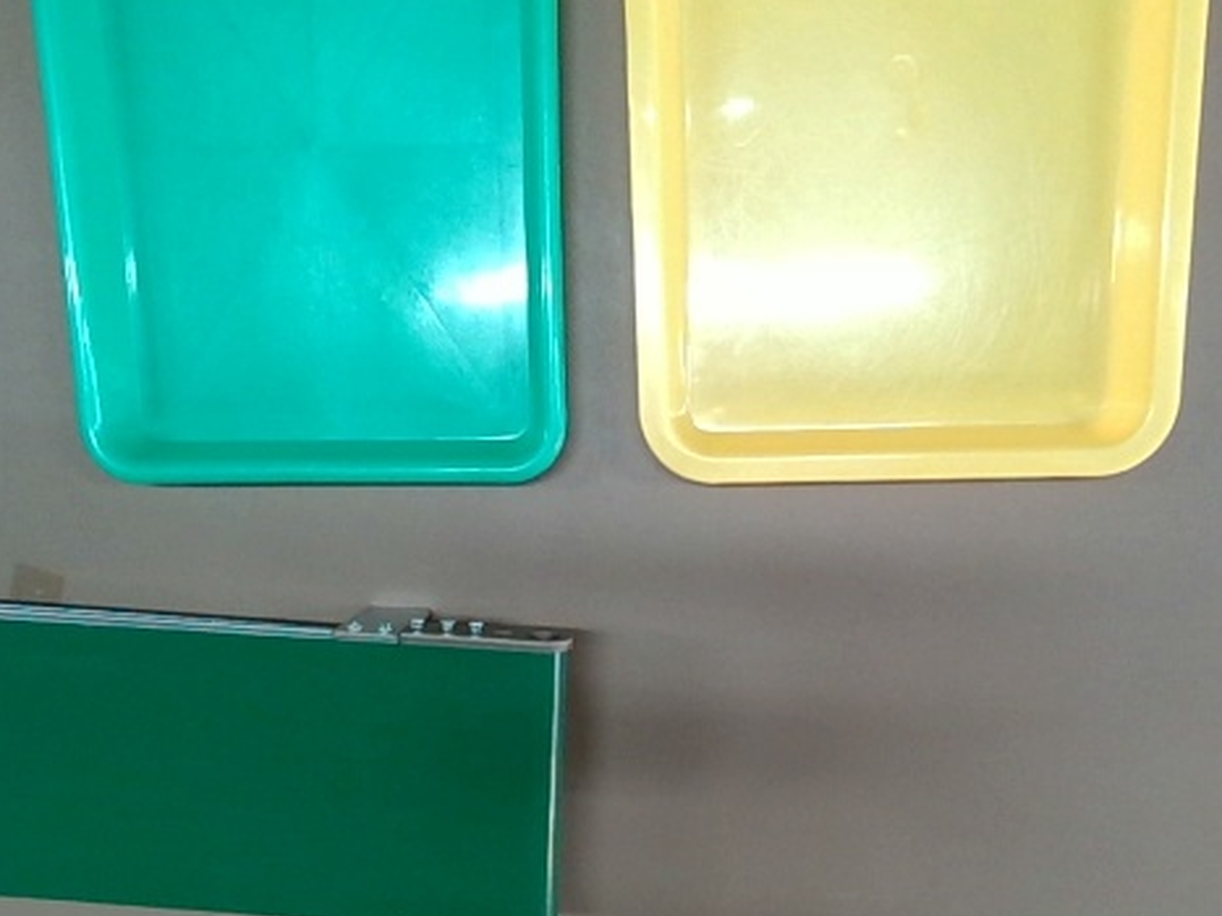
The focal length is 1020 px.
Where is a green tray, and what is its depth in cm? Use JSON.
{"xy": [307, 158], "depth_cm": 51.2}
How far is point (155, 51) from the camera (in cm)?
50.5
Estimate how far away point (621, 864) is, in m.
0.580
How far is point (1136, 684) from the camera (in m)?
0.547
